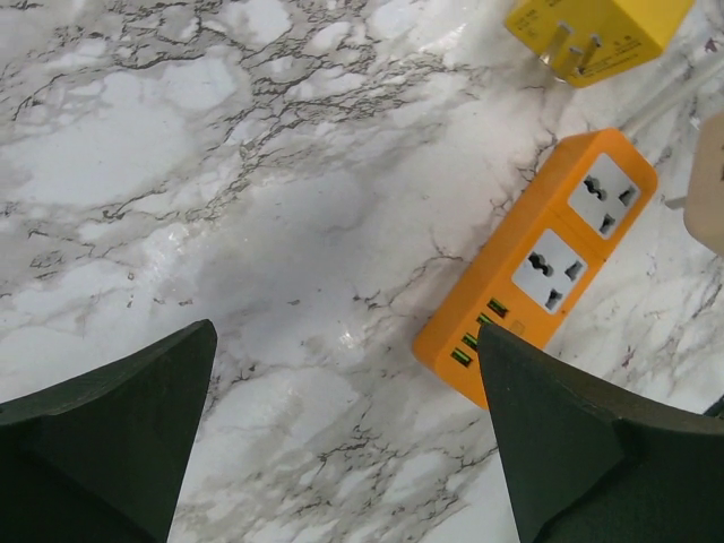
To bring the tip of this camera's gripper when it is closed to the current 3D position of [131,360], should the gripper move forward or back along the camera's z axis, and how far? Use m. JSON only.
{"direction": "back", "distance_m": 0.042}

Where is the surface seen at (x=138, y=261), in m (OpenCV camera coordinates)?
(-0.111, -0.007, 0.215)

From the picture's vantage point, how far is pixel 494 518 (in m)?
0.281

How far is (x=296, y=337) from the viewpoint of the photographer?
237 millimetres

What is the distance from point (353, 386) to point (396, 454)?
5.1 centimetres

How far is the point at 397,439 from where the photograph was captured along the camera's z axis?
0.847 ft

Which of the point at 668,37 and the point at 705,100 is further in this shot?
the point at 705,100

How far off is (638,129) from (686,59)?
0.172 ft

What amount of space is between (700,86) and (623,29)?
11.9cm

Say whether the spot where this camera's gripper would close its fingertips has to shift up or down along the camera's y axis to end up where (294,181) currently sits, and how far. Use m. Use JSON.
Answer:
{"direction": "up", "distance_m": 0.067}

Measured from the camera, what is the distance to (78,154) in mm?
203

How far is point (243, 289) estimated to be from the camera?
22.8cm

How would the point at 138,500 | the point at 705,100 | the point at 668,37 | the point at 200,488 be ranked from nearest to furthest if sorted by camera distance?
the point at 138,500
the point at 668,37
the point at 200,488
the point at 705,100

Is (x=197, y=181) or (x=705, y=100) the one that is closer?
(x=197, y=181)

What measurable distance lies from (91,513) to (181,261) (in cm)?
15.1

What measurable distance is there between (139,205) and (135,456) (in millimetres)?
147

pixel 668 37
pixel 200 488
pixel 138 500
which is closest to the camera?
pixel 138 500

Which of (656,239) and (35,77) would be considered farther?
(656,239)

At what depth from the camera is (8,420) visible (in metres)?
0.071

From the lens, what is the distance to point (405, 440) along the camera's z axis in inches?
10.22

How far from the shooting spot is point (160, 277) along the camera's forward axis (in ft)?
0.715

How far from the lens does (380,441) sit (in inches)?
10.08

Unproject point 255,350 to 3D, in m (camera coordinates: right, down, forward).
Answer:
(-0.058, 0.038, 0.233)

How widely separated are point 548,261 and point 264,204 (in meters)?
0.149

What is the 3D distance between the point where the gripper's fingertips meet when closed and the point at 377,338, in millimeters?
100

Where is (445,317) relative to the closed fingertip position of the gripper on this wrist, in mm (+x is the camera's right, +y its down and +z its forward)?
(50, 3, 90)

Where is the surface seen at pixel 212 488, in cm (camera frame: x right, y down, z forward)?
(-8.3, 11.4, 23.8)
